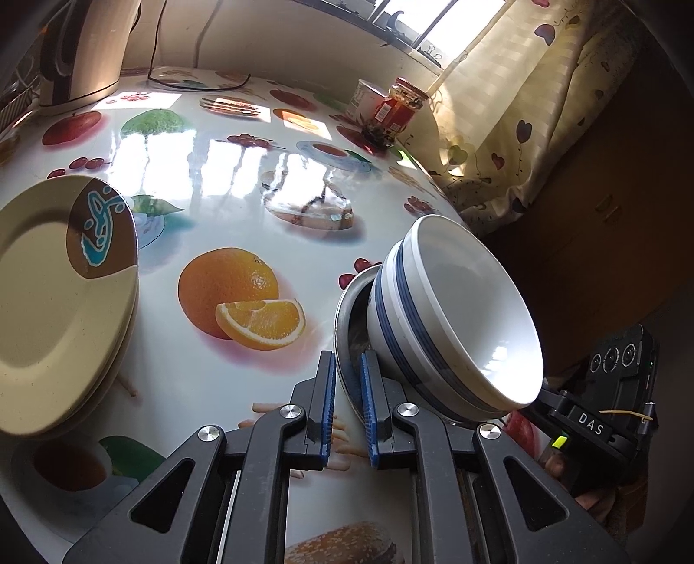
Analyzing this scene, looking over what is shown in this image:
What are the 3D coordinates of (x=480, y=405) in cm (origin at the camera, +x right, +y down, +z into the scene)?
(5.7, 4.8, 9.5)

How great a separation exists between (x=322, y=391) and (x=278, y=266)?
11.1cm

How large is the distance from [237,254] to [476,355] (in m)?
0.170

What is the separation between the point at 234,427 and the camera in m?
0.112

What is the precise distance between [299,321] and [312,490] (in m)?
0.102

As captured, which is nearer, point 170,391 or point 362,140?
point 170,391

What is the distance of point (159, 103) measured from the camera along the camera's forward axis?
213mm

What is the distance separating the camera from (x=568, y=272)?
72.0cm

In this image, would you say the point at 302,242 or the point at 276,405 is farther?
the point at 302,242

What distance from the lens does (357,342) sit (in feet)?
0.425

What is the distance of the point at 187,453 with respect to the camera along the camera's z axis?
0.054 metres

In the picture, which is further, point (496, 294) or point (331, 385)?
point (496, 294)

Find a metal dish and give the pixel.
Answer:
[347,347]

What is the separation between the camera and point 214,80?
31.6 cm

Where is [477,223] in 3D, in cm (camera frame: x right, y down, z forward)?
(33.9, -17.4, 60.7)

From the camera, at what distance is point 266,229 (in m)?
0.191

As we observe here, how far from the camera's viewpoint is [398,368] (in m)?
0.106

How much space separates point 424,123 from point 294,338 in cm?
62.1
